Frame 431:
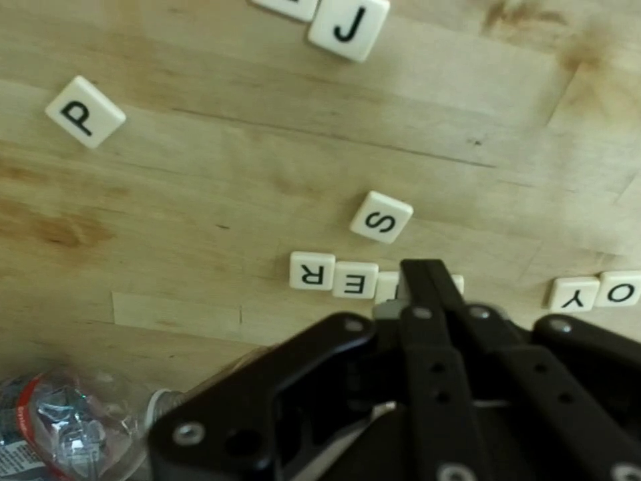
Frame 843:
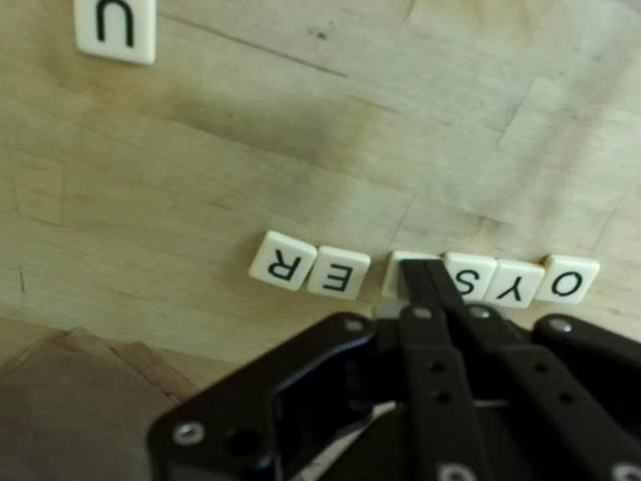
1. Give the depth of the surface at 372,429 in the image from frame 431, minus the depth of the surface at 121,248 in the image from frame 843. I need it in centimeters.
-7.7 centimetres.
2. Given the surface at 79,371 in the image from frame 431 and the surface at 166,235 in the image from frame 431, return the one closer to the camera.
The surface at 166,235 in the image from frame 431.
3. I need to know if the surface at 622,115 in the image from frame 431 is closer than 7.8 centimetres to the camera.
No.
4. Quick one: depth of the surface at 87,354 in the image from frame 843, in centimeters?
19.1 centimetres.
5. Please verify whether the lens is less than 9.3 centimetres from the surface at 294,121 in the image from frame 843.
No.
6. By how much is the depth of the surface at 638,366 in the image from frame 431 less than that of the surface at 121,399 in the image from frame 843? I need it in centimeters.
10.2 centimetres.
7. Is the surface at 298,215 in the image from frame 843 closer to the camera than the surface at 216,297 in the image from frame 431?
Yes.
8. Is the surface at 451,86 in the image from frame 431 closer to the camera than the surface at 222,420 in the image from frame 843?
No.
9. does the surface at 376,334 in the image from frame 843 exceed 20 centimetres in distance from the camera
No.
